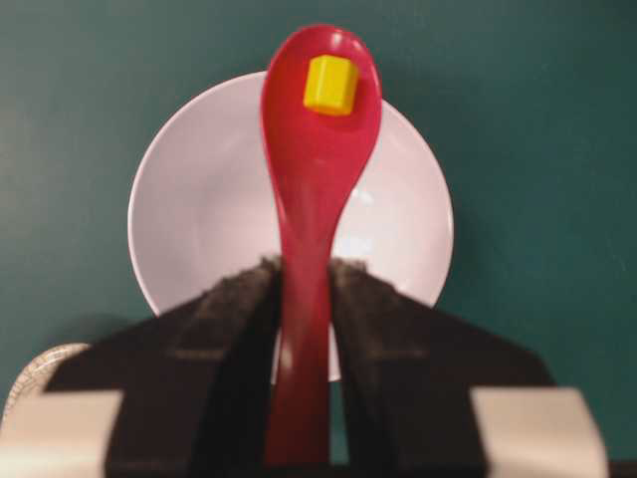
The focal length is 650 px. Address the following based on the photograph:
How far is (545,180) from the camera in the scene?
40.2 centimetres

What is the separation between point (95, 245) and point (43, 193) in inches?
1.67

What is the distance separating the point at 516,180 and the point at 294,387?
28.3cm

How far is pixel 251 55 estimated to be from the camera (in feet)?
1.306

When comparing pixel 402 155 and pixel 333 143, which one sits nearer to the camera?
pixel 333 143

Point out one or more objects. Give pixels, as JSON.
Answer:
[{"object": "spoon", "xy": [317, 149]}]

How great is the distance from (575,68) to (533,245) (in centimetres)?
12.6

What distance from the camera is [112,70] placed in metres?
0.386

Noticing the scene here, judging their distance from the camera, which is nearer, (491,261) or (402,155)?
(402,155)

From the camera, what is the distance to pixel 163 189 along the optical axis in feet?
1.056

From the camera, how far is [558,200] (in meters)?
0.400

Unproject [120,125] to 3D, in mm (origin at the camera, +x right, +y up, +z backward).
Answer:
(-113, 72, -379)

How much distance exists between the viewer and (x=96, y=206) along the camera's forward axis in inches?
14.44

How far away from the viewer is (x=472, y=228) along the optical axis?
389 mm

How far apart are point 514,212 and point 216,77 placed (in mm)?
199

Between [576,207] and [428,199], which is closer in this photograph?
[428,199]

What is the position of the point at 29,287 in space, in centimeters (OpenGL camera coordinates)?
(-15.6, -2.1, -35.3)

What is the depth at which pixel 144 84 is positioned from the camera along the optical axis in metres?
0.386
